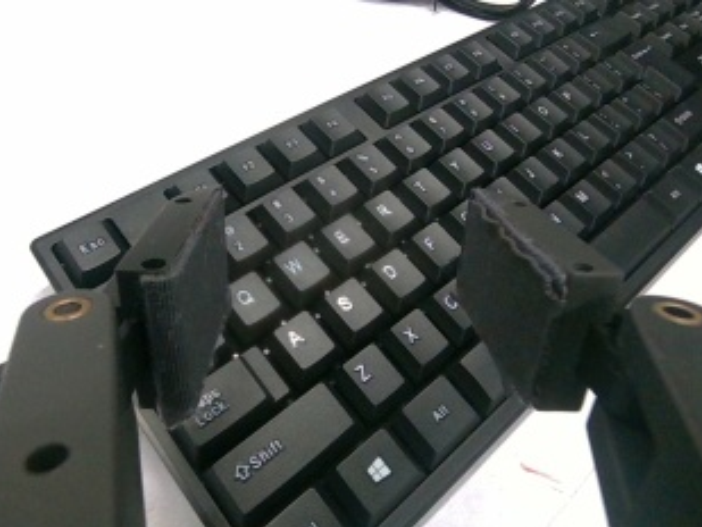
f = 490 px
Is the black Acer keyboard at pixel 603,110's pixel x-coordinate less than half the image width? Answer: No.
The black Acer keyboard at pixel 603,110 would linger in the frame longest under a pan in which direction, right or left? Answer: Right.
